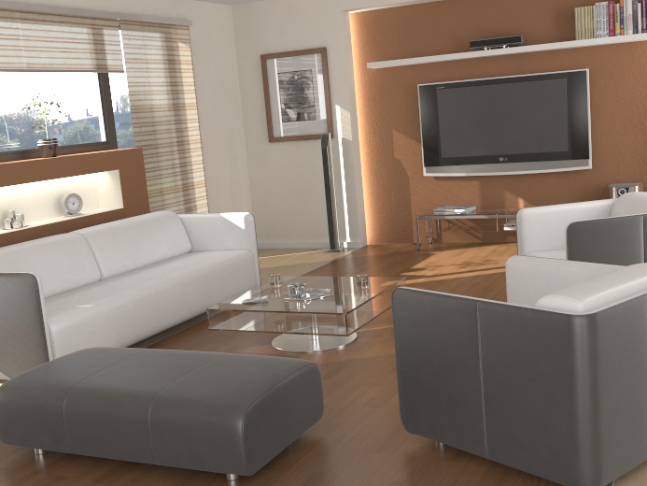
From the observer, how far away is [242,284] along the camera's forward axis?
20.4 feet

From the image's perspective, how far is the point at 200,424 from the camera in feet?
10.2

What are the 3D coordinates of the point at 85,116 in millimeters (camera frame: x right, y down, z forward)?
(-1975, -1050, 6950)

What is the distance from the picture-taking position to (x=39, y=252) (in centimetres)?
529

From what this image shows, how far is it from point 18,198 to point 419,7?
407cm

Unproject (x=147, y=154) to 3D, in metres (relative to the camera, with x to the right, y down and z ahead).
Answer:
(-1.52, -0.77, 7.25)

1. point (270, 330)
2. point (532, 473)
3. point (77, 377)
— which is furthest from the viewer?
point (270, 330)

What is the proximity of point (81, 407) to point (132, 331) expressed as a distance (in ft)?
5.66

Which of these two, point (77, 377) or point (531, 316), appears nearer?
point (531, 316)

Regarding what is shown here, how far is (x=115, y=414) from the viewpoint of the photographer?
3301mm

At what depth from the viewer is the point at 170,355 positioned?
3754 millimetres

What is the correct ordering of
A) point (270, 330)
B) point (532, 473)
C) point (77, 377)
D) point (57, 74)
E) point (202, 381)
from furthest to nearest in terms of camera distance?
point (57, 74), point (270, 330), point (77, 377), point (202, 381), point (532, 473)

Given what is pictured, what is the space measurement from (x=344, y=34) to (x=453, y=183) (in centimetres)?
179

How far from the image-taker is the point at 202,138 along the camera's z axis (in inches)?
315

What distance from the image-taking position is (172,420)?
10.4 ft

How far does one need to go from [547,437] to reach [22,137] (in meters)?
4.89

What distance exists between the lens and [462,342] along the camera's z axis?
3058 millimetres

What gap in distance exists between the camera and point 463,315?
3035 millimetres

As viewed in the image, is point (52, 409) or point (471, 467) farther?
point (52, 409)

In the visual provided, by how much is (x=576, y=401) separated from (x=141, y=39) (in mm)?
5570

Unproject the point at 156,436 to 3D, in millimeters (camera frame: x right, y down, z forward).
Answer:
(-646, 749, 3221)

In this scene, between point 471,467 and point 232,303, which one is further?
point 232,303

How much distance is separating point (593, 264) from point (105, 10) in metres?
4.89
